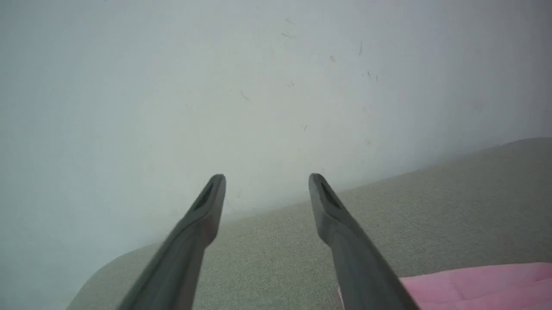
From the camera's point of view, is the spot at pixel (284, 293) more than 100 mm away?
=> Yes.
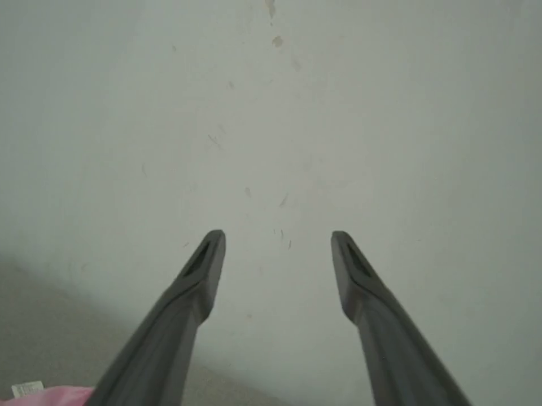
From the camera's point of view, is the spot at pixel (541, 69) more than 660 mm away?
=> No.
